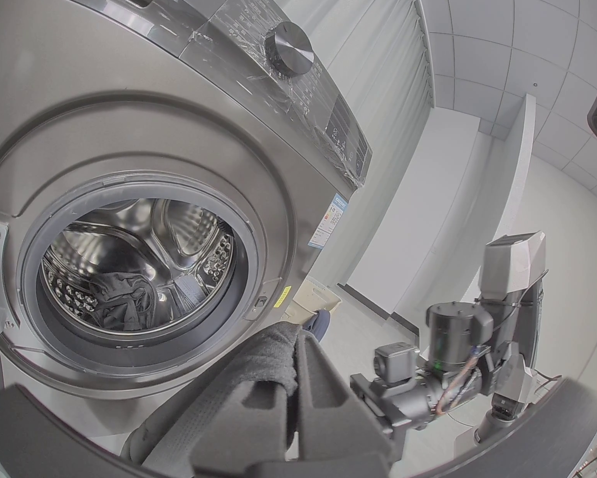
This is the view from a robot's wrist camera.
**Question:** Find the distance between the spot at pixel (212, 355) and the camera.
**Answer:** 34.7 cm

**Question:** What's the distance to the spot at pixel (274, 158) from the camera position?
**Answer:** 22.5 cm

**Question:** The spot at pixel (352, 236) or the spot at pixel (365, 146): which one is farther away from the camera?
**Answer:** the spot at pixel (352, 236)

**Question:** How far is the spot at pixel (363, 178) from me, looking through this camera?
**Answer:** 38.4 cm

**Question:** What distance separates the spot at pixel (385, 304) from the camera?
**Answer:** 233.4 cm

